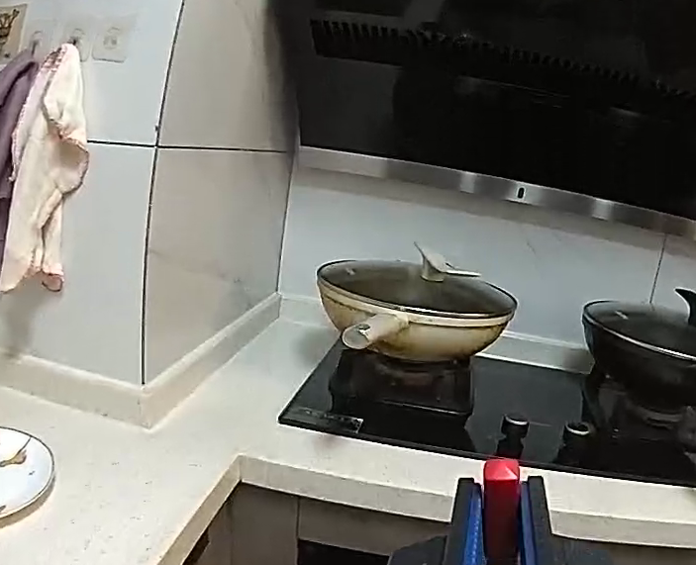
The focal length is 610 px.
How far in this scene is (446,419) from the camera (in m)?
0.897

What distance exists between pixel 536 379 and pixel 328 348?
40.1 cm

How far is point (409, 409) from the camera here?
91.9cm

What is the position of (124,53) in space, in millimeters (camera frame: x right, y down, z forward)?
(-292, -282, 690)

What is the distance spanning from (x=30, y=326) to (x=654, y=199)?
43.10 inches

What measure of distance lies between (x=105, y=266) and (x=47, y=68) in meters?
0.268

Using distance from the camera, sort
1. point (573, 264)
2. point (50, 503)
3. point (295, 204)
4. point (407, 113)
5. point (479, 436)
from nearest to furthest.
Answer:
point (50, 503) → point (479, 436) → point (407, 113) → point (573, 264) → point (295, 204)

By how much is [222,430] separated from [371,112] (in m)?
0.628

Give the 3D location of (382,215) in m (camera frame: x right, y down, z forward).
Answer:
(0.069, -0.138, 1.248)

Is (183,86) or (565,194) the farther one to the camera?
(565,194)

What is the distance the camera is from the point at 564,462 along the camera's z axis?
0.789 m

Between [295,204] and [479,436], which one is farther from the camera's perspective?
[295,204]

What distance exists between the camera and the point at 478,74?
3.232 feet

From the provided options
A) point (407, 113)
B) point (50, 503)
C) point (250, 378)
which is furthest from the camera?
point (407, 113)

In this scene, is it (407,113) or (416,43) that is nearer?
(416,43)

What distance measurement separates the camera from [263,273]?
47.89 inches

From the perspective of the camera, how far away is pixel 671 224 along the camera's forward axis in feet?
3.535

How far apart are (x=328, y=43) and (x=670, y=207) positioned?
0.709m

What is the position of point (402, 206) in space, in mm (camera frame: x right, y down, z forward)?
(108, -155, 1236)

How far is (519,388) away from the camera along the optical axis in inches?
41.49

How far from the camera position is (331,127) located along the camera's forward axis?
3.748 ft

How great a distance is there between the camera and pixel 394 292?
2.934 ft

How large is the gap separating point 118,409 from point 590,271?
0.928 meters
